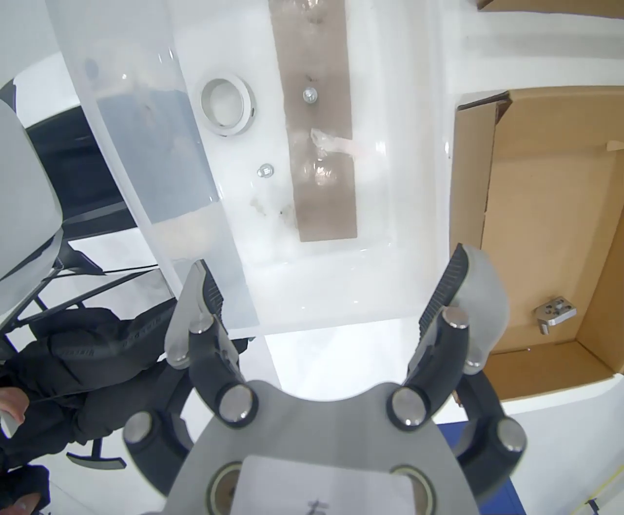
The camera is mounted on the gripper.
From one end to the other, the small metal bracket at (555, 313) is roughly 4.5 centimetres.
